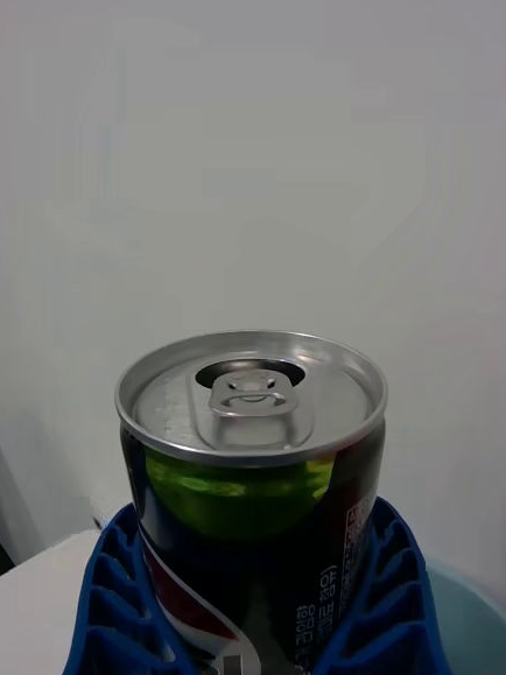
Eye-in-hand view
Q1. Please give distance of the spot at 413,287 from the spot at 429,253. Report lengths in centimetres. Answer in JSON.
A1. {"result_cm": 1.9}

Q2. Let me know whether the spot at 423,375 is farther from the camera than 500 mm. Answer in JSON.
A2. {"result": false}

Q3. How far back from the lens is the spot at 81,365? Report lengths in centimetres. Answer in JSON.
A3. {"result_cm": 60.8}

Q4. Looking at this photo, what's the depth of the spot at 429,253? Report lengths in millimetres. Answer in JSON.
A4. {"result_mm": 222}

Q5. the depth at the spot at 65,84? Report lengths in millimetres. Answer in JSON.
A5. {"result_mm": 432}

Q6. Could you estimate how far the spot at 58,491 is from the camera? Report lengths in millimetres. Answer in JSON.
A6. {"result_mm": 919}

